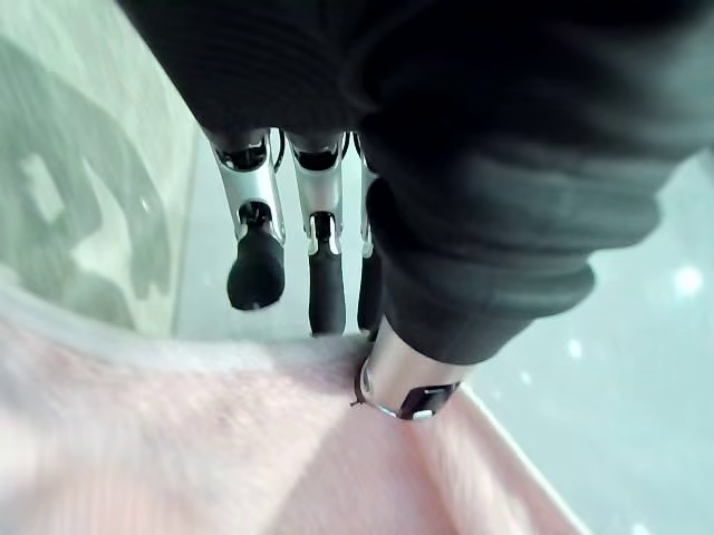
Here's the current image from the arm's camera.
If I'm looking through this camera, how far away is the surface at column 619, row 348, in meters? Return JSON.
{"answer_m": 0.143}
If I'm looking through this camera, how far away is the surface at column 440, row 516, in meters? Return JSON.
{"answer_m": 0.106}
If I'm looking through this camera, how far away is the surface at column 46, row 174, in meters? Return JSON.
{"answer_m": 0.110}
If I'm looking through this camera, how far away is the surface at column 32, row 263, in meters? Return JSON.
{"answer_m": 0.101}
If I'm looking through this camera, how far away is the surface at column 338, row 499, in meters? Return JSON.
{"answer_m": 0.103}
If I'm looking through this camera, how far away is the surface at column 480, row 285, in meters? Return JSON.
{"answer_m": 0.066}
